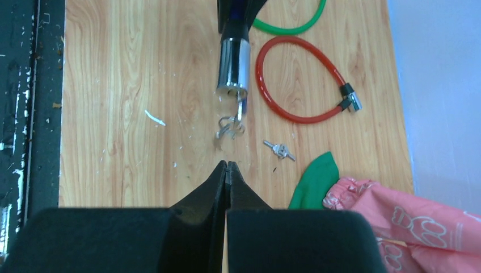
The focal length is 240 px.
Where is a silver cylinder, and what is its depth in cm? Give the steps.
Location: (234, 62)
Opposite edges: (231, 95), (237, 38)
Apparent size = sqrt((237 - 231)**2 + (95 - 38)**2) = 57 px
True size ~ 4.2 cm
Distance from the camera = focal length * true size / apparent size = 240 * 4.2 / 57 = 17.7 cm
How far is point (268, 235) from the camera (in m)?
0.031
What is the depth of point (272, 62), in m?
0.450
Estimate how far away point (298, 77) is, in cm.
47.3
